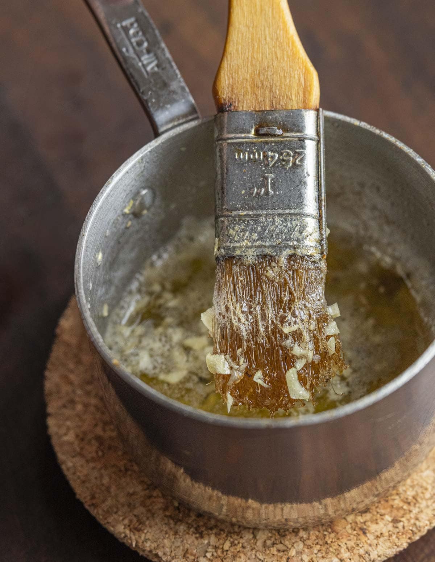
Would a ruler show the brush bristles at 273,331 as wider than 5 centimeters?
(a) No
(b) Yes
a

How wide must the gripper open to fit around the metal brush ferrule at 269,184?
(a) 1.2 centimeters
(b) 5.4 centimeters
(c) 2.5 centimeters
c

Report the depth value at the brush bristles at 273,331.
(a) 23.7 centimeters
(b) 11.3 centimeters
a

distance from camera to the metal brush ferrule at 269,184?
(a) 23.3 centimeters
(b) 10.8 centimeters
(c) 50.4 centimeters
a

